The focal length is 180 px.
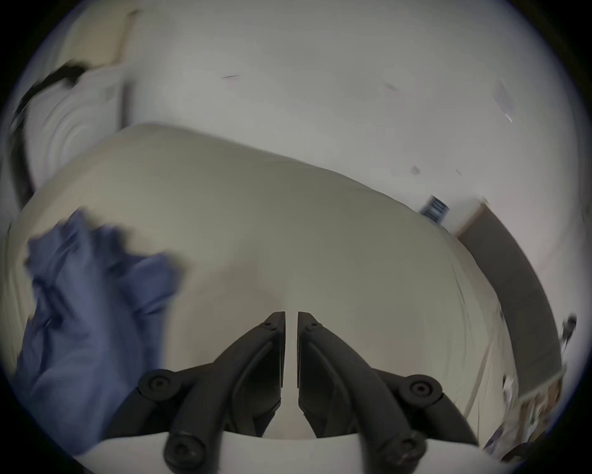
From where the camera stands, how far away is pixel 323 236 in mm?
390

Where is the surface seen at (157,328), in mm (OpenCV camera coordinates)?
(-167, 110, 155)

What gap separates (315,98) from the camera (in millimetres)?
582

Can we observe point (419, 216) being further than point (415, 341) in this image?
Yes

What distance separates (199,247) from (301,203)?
277 millimetres

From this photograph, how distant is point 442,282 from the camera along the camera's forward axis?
0.451m

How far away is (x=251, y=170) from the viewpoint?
1.640ft

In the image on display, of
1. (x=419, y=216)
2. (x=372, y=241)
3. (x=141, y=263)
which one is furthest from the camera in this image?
(x=419, y=216)

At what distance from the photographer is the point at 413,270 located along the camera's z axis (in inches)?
17.04

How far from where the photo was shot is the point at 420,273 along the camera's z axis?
0.437 meters

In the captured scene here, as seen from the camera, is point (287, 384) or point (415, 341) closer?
point (287, 384)

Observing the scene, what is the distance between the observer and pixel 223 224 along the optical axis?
0.310m

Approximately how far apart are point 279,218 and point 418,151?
2.597 ft

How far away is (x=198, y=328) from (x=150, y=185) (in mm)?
333

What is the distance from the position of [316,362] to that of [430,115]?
989 millimetres

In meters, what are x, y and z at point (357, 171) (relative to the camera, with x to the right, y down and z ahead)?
(0.292, -0.310, 0.781)

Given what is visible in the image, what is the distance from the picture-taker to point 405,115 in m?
0.574

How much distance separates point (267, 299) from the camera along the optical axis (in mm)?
243

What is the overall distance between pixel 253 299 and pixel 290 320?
0.195 feet

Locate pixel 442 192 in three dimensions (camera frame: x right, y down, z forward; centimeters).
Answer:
(85.5, -26.5, 79.3)

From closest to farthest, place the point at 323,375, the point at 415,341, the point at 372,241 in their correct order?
the point at 323,375
the point at 415,341
the point at 372,241

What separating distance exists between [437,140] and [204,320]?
108.4cm

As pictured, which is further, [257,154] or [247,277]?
[257,154]
